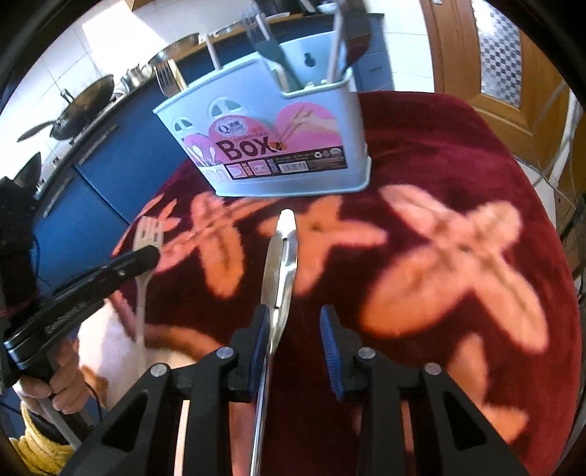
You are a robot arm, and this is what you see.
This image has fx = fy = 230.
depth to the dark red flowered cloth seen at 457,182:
163 millimeters.
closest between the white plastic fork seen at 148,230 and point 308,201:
Point 308,201.
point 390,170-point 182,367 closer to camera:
Point 182,367.
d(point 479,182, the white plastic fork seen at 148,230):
410 millimeters.
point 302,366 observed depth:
123 millimeters.
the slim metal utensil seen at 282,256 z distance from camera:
165 millimeters.
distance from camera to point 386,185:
187 millimeters.
